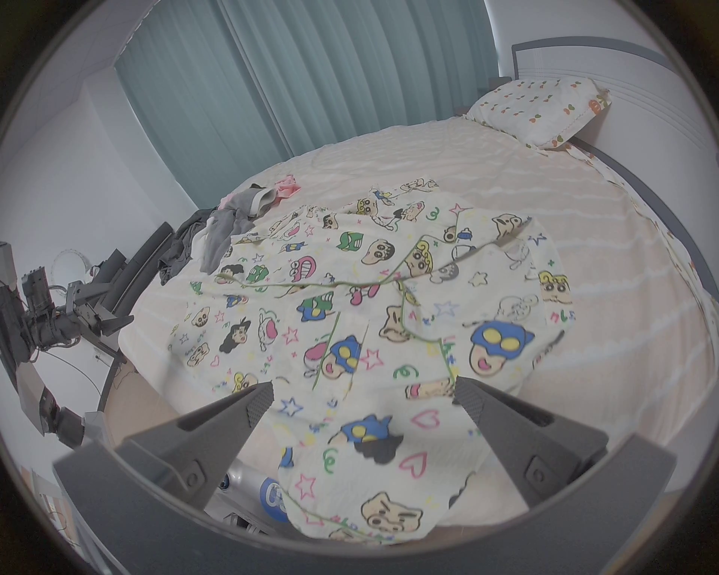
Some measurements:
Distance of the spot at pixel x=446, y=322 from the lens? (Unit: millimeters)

176 mm

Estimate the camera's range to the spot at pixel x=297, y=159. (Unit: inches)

42.5 in

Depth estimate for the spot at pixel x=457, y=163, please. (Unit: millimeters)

393 mm

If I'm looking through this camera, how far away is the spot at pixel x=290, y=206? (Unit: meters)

0.520 m

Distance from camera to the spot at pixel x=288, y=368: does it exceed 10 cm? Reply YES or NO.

YES

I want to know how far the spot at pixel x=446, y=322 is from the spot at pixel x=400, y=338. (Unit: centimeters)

4.7 cm

